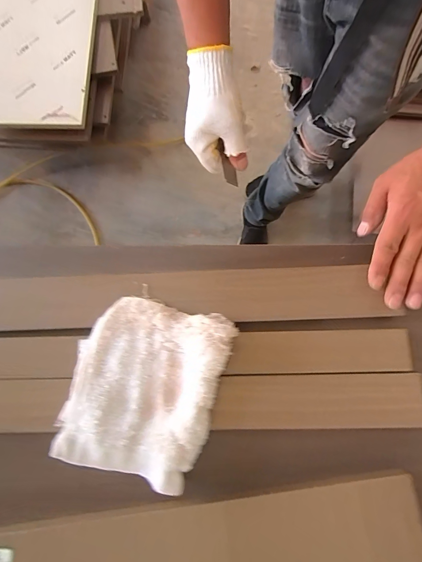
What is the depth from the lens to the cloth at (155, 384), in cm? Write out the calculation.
Opposite edges: (215, 313), (162, 494)
Actual span parallel to the image plane ≈ 19.7 cm
Span in the image = √((215 − 162)² + (494 − 313)²) = 189 px
Focal length ≈ 300 px
Depth = focal length × actual span ÷ span in the image = 300 × 19.7 ÷ 189 = 31.3 cm
